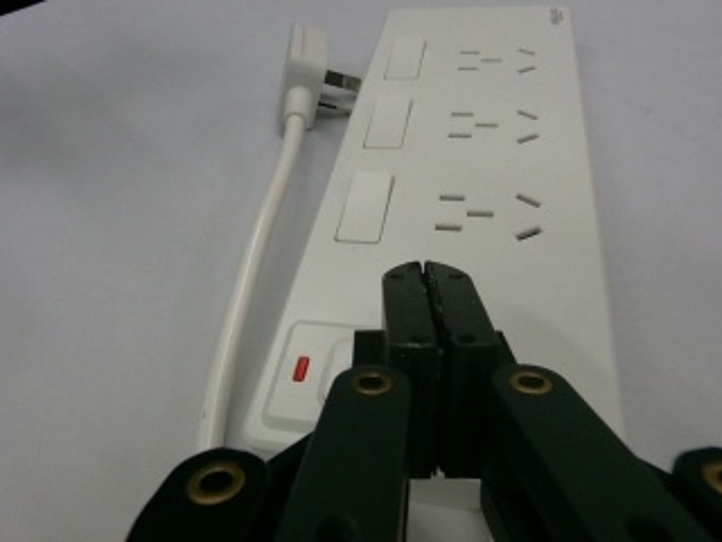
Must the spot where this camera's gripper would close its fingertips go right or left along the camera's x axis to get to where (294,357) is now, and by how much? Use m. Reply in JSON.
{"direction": "left", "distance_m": 0.030}

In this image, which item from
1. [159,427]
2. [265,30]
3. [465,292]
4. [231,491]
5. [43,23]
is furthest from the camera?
[43,23]

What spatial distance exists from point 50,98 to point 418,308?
11.10 inches

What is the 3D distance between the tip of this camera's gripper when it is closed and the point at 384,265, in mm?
29

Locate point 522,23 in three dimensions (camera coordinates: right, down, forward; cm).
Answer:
(7.1, -10.9, 21.2)

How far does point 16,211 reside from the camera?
0.22 metres

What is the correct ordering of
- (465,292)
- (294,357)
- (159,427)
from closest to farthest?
(465,292)
(294,357)
(159,427)

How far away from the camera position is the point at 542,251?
0.13 metres

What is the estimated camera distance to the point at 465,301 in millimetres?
82

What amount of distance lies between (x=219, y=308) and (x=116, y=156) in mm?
113

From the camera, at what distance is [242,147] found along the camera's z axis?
224 mm

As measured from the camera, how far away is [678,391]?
0.13 metres

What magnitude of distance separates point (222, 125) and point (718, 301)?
0.21 metres

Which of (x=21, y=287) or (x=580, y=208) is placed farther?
(x=21, y=287)

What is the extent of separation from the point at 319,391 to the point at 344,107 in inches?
5.99

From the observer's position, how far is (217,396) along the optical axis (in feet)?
0.45

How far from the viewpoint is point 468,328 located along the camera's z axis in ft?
0.24

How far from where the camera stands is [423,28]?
0.725 ft

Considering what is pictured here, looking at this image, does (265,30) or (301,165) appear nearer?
(301,165)

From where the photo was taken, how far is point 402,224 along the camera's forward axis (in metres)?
0.15

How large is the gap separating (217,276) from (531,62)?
14.8 cm

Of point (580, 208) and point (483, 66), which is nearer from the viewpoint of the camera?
point (580, 208)

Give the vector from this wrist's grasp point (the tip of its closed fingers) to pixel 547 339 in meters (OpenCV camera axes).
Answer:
(0.032, 0.010, 0.006)

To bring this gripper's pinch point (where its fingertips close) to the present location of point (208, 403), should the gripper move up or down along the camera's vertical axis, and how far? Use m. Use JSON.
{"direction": "down", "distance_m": 0.030}

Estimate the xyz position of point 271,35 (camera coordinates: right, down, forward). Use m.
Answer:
(-0.052, -0.139, 0.289)

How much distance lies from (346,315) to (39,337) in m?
0.11

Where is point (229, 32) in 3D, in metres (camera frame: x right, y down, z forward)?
(-0.079, -0.144, 0.299)
